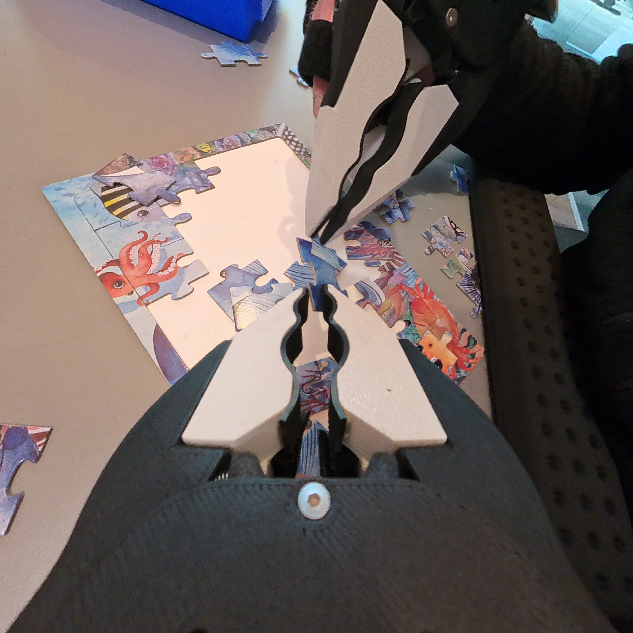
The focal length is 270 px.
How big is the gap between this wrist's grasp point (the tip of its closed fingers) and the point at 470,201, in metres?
0.269

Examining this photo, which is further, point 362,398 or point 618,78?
point 618,78

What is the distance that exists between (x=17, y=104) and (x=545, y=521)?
1.247ft

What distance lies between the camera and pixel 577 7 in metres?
2.800

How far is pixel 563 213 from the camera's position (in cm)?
167.5

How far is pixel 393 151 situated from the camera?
14.6 cm

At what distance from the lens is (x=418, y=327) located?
228mm

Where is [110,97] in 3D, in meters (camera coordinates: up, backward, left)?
(0.194, -0.234, 0.181)

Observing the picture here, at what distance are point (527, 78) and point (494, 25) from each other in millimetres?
154

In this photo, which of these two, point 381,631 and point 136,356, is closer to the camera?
point 381,631

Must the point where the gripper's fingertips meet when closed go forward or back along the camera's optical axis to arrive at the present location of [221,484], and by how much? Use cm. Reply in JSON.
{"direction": "back", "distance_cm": 10.0}

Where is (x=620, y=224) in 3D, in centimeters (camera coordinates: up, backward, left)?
(7.5, -21.6, -24.8)

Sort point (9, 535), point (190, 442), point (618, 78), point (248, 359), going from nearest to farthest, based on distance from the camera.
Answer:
point (190, 442) < point (248, 359) < point (9, 535) < point (618, 78)

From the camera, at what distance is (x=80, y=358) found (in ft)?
0.521

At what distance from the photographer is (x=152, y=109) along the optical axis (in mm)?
241

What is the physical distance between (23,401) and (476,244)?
38.4cm

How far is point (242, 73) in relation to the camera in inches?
11.44

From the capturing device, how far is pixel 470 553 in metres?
0.043

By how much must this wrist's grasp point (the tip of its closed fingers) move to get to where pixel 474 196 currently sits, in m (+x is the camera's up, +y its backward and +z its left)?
(0.120, -0.149, -0.179)

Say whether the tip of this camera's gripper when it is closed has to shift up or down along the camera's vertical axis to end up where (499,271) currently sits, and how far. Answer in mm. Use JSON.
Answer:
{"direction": "up", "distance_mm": 27}

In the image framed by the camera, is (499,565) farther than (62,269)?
No

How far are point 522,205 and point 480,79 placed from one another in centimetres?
21.3

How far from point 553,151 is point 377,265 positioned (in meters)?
0.207

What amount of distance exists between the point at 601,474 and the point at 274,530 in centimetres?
27.5

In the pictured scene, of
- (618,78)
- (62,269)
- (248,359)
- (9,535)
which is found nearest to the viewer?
(248,359)

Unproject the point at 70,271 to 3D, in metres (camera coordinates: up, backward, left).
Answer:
(0.030, -0.175, 0.162)

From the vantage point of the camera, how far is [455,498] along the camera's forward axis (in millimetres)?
53
